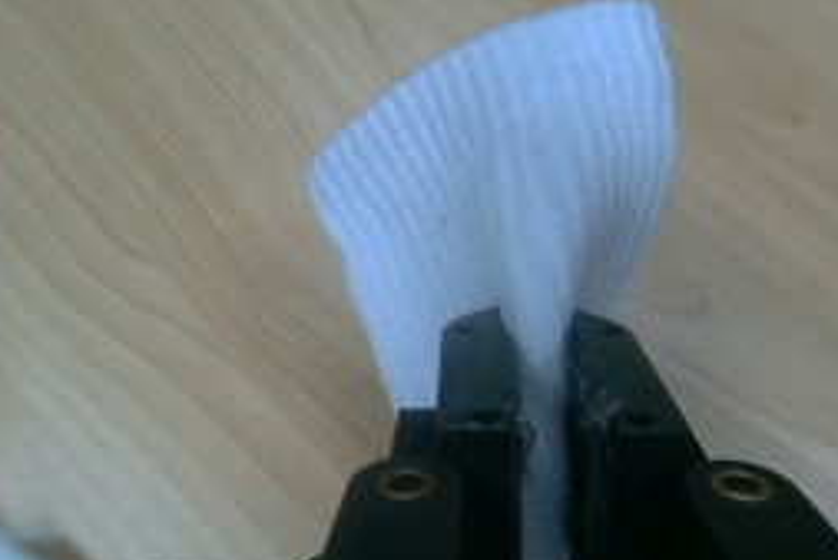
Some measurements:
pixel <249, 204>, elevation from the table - 0 mm
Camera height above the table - 165 mm
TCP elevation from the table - 57 mm
